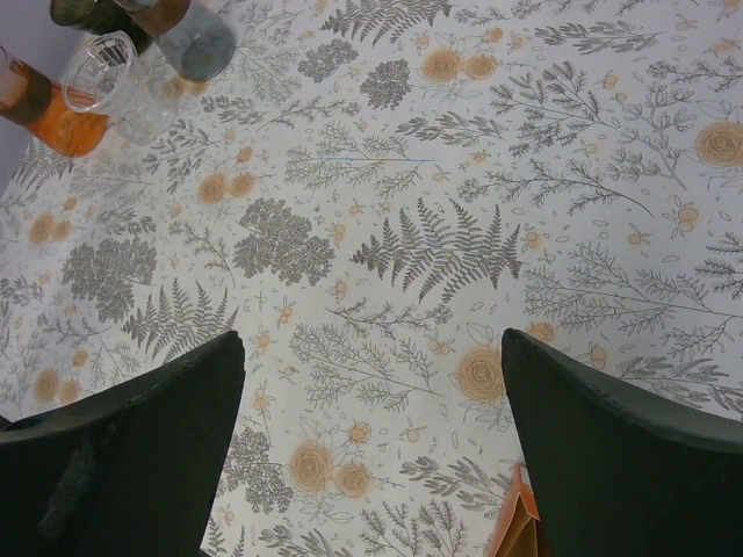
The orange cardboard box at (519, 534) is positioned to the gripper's right.
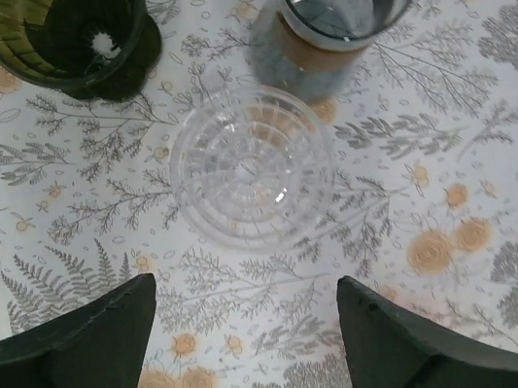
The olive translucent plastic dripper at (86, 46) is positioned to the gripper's left.
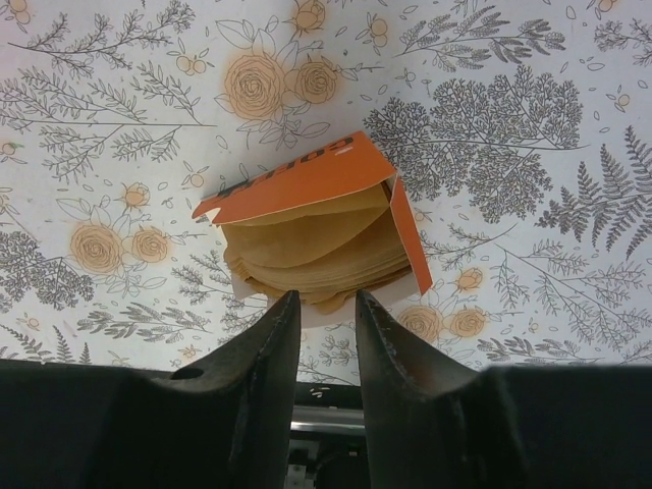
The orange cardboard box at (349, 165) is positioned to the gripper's right.
